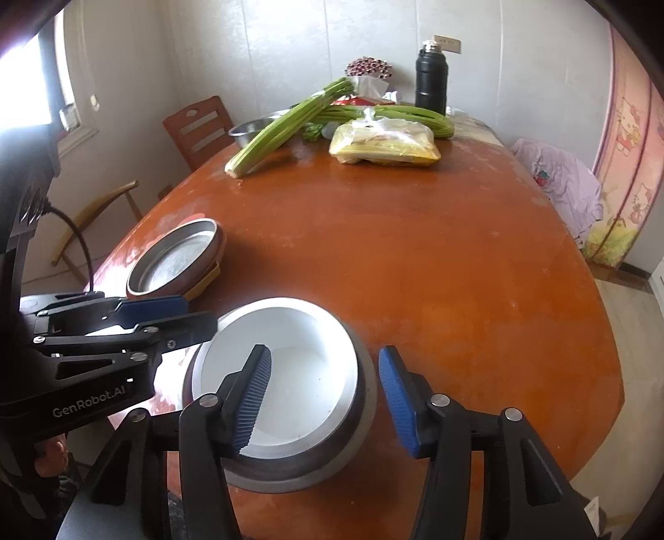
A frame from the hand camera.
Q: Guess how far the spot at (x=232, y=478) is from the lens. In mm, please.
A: It's about 118 millimetres away.
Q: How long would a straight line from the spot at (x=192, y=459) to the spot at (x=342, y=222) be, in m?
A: 0.323 metres or so.
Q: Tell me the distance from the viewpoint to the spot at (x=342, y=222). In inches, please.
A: Close to 13.4 inches.
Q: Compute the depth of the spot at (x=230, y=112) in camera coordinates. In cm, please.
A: 110.5 centimetres from the camera.
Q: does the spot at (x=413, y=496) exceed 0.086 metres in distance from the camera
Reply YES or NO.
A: YES
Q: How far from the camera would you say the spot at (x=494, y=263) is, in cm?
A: 27.1 centimetres.
